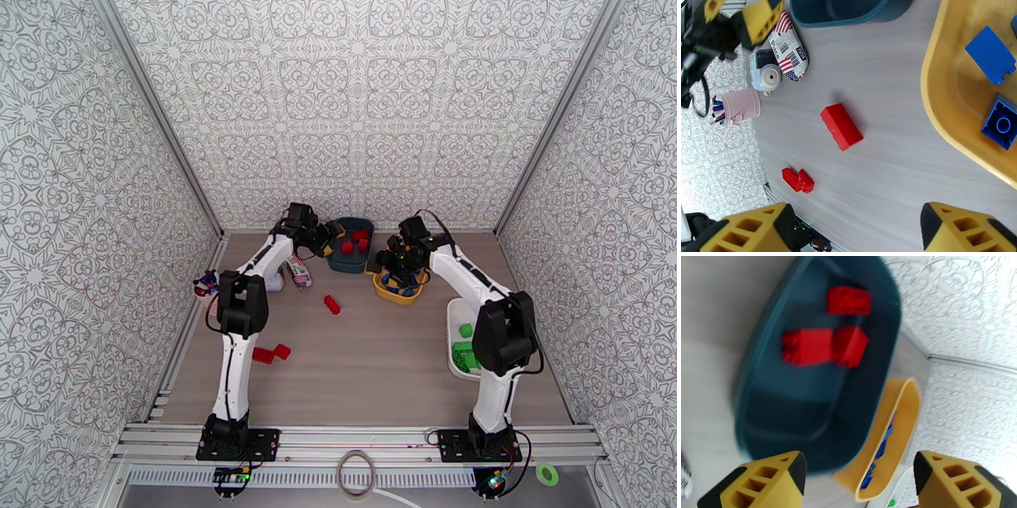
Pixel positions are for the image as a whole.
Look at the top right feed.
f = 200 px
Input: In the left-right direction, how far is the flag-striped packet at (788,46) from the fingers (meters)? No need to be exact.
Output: 0.13 m left
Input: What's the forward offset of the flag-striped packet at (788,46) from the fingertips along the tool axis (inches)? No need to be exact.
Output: about 10 in
